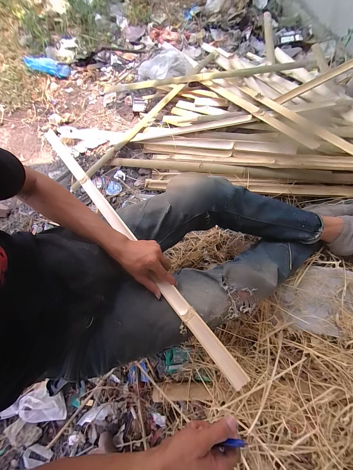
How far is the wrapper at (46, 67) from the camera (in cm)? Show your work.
Edges: (22, 58), (70, 73)
Physical size ≈ 27.7 cm
Apparent size = sqrt((70 - 22)^2 + (73 - 58)^2) = 50 px
Focal length ≈ 190 px
Depth = focal length * physical size / apparent size = 190 * 27.7 / 50 = 105.3 cm
